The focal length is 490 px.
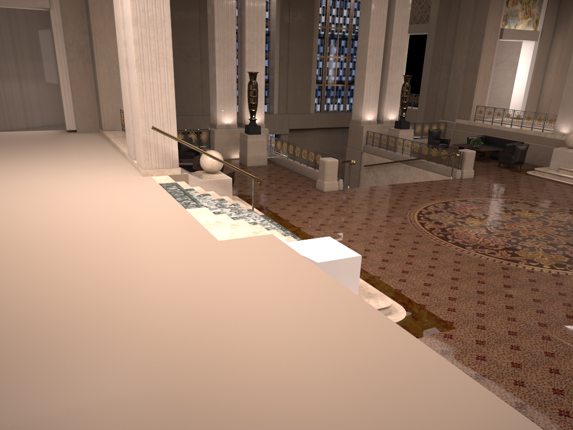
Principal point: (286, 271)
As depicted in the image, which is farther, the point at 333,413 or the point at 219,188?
the point at 219,188

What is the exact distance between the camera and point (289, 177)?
1438 centimetres

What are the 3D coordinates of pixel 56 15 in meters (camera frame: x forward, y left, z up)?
(13.42, 6.25, 6.96)

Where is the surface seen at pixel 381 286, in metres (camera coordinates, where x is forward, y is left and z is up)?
(7.56, -1.46, -0.23)

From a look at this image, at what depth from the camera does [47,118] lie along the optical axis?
2061 centimetres

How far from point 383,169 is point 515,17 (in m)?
9.28

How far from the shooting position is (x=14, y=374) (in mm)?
3596

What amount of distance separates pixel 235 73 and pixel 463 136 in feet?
32.6

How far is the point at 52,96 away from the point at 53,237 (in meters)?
17.0

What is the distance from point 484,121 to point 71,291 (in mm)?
19407

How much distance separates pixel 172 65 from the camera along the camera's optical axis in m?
9.13

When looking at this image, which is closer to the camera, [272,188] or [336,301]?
[336,301]

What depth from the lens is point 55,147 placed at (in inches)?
484

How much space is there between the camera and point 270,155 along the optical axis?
1665 cm

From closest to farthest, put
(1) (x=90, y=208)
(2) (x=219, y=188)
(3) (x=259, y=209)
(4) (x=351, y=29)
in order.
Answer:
(1) (x=90, y=208) < (2) (x=219, y=188) < (3) (x=259, y=209) < (4) (x=351, y=29)

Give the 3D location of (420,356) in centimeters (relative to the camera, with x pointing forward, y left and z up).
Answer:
(399, -108, -69)

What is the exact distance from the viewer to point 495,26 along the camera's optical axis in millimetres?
19113

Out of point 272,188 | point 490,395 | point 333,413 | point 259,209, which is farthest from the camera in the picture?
point 272,188

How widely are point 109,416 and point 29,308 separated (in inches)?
74.1

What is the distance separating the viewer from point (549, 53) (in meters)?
21.8

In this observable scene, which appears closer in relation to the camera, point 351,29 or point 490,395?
point 490,395

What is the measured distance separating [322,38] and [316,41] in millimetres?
870

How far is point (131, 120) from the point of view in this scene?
1014 centimetres
